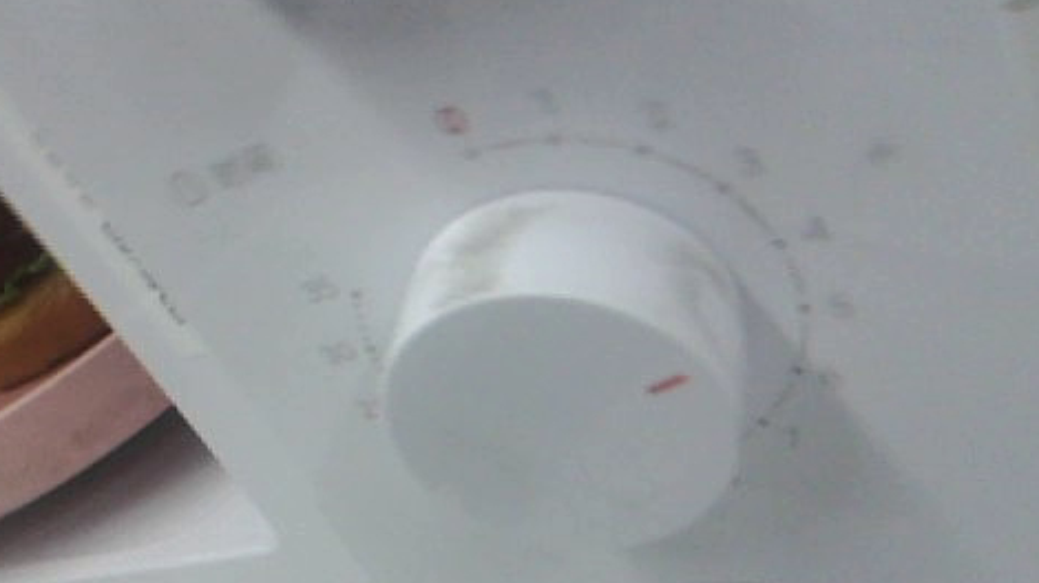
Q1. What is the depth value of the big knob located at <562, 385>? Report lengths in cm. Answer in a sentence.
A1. Seen from the camera, the big knob located at <562, 385> lies at a depth of 10.8 cm.

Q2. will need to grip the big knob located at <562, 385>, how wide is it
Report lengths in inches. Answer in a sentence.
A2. A gripper closing on the big knob located at <562, 385> needs an opening of about 1.3 in.

